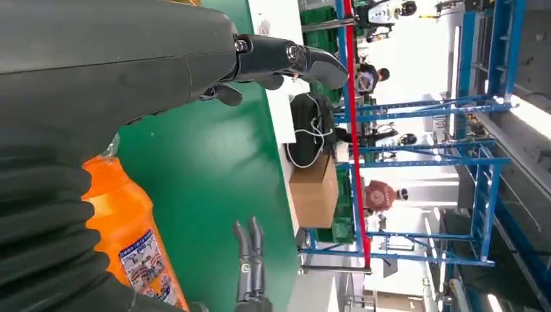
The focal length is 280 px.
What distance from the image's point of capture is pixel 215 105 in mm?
568
